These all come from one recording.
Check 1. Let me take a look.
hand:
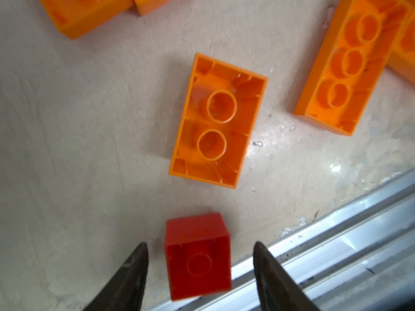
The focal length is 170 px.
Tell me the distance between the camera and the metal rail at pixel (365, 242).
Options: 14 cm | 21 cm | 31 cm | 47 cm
14 cm
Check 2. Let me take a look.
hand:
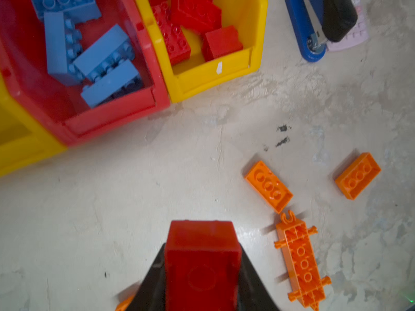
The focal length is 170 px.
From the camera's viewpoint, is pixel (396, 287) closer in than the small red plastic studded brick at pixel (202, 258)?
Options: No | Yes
No
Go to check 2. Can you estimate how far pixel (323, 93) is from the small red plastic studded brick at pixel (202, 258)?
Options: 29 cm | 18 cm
29 cm
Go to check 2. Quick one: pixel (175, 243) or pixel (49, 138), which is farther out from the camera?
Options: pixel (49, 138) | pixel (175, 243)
pixel (49, 138)
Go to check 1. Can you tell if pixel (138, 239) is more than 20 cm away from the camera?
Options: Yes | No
No
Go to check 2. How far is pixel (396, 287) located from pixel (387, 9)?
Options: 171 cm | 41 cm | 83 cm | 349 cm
41 cm
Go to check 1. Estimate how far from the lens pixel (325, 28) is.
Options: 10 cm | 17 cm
10 cm
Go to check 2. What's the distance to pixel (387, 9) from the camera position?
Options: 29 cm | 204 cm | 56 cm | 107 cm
29 cm
